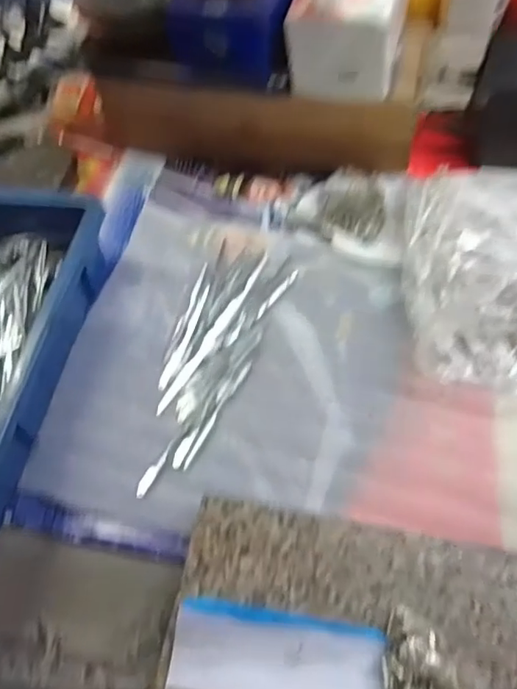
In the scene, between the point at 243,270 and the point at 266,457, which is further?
the point at 243,270

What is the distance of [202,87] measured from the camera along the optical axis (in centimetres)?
54.8

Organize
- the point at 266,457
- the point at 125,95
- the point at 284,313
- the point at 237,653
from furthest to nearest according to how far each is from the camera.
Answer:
1. the point at 125,95
2. the point at 284,313
3. the point at 266,457
4. the point at 237,653

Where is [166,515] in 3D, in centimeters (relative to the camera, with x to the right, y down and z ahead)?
(-6.8, 12.5, 40.8)

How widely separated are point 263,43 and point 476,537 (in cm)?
42.5

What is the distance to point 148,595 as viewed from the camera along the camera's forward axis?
38.2 centimetres

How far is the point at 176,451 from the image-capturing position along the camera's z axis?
0.429 meters

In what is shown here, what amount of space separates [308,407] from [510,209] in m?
0.238

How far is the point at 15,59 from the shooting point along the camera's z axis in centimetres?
69.7

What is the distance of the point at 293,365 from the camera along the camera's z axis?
470mm

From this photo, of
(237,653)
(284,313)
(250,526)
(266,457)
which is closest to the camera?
(237,653)

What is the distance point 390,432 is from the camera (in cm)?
42.5

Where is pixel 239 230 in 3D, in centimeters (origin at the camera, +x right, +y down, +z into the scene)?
(-2.0, -12.0, 55.8)

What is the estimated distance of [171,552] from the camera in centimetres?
39.4

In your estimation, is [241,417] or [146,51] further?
[146,51]

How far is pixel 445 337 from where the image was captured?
45.6cm

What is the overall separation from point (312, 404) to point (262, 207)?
0.237 metres

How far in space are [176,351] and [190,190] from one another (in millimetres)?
213

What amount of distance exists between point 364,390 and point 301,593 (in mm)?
165

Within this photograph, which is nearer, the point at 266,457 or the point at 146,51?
the point at 266,457

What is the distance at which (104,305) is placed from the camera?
1.671 ft

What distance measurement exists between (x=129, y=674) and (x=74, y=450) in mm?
161

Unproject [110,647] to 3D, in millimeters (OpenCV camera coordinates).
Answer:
(-97, 197, 368)
